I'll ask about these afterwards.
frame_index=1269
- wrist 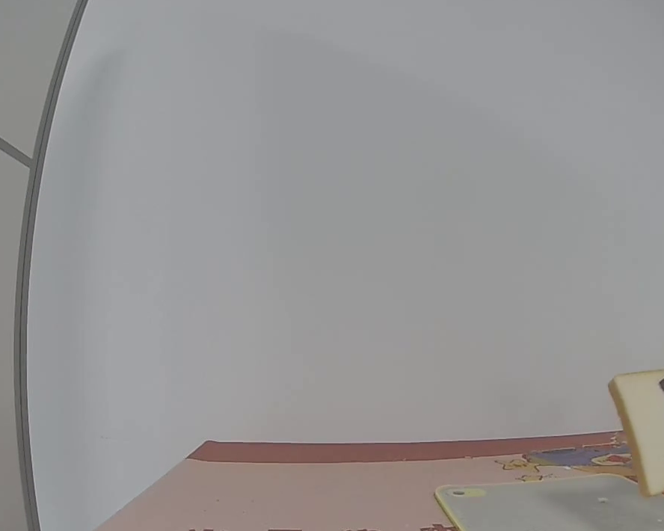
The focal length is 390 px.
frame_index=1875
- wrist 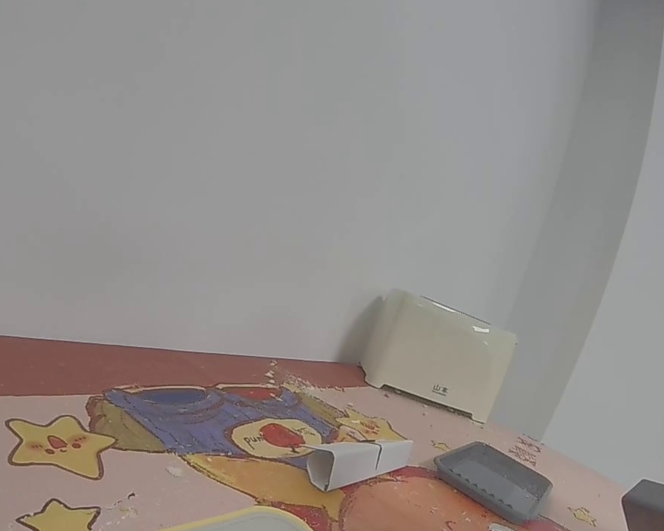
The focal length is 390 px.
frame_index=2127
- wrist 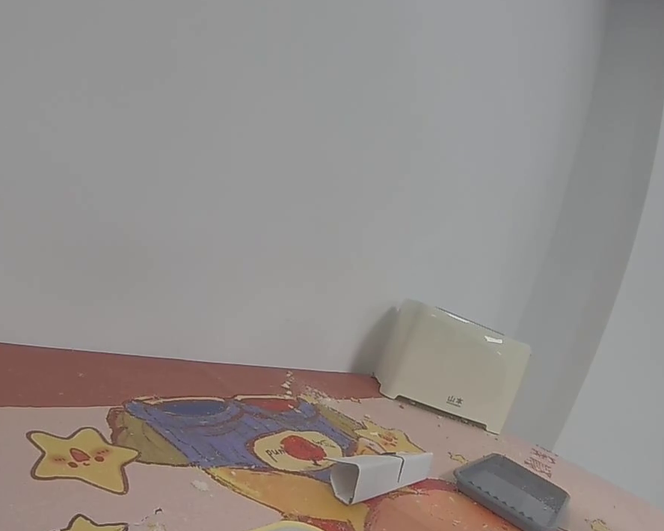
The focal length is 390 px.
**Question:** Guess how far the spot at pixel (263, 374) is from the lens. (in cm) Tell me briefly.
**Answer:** Approximately 45.7 cm.

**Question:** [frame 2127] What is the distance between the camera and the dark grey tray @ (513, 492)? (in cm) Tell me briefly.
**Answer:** Depth: 31.2 cm.

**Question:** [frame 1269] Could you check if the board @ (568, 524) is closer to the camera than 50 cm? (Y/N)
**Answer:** Y

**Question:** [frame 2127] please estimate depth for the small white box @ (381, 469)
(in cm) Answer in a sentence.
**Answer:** Its depth is about 24.4 cm.

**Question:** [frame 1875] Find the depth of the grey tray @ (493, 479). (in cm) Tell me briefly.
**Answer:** Approximately 32.1 cm.

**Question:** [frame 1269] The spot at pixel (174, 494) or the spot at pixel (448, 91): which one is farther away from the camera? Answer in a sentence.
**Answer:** My answer is the spot at pixel (448, 91).

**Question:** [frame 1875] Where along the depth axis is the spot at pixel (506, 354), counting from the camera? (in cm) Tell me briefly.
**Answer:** Depth: 60.1 cm.

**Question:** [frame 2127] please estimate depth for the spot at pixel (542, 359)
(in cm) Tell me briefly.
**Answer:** Close to 127.5 cm.

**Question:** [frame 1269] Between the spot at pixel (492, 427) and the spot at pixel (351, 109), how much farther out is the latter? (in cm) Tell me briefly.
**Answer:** by 13.0 cm

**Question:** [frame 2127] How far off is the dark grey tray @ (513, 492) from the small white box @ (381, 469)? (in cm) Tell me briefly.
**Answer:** Roughly 17.3 cm.

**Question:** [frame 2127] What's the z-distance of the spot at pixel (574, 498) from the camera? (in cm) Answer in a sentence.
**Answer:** It's about 37.8 cm away.

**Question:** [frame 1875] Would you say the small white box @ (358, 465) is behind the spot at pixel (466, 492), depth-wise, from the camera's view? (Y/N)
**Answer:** N

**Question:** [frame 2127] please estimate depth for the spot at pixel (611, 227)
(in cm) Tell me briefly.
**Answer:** Roughly 122.3 cm from the viewpoint.

